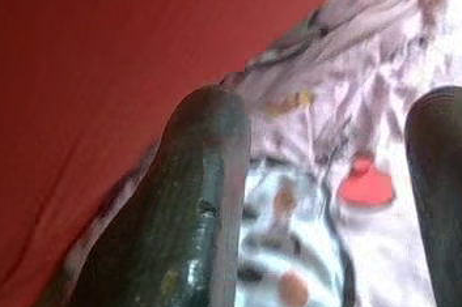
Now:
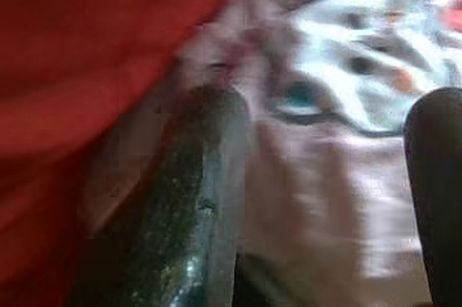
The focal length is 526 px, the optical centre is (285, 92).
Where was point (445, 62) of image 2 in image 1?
[341, 252]
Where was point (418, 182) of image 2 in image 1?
on the gripper
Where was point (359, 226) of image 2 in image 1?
out of view
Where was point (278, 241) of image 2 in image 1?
out of view
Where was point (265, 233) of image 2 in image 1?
out of view
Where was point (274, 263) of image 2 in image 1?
out of view
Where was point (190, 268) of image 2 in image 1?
on the gripper
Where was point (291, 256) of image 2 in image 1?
out of view
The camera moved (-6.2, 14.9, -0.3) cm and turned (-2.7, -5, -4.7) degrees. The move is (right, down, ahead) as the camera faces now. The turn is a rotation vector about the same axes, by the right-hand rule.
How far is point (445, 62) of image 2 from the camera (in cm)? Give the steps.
Match in image 1: (341, 252)
Lens distortion: small
With the camera's turn undone = (341, 252) rotated by (2.7, 5, 4.7) degrees = (375, 233)
Parallax in y = 233 - 62 = 171 px
Pixels from centre = 233 - 92 = 141 px
Depth = (focal length * move down - pixels from centre * move ahead) / parallax = (526 * 14.9 - 141 * (-0.3)) / 171 = (7837.4 - (-42.3)) / 171 = 7879.7 / 171 = 46.1 cm
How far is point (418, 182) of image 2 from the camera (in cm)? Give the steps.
Match in image 1: it moves with the camera, so can't triangulate
Depth ~ 9.7 cm
